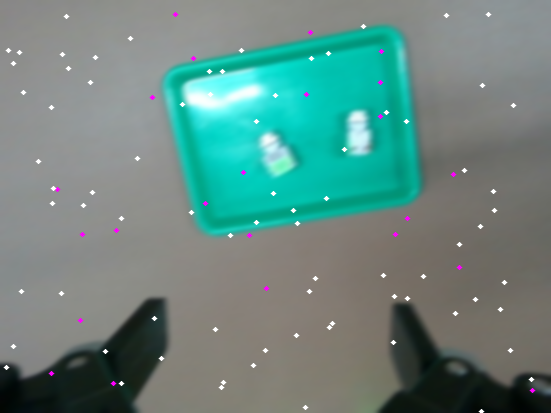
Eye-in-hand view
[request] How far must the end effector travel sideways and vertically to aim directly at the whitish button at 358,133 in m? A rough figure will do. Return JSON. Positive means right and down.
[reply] {"right_m": 0.08, "down_m": -0.09}
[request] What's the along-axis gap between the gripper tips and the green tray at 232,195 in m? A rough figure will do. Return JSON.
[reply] {"answer_m": 0.43}
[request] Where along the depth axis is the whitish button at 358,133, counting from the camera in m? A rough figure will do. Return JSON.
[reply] {"answer_m": 0.53}
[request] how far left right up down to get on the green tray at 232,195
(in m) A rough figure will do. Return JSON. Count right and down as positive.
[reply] {"right_m": -0.10, "down_m": 0.00}
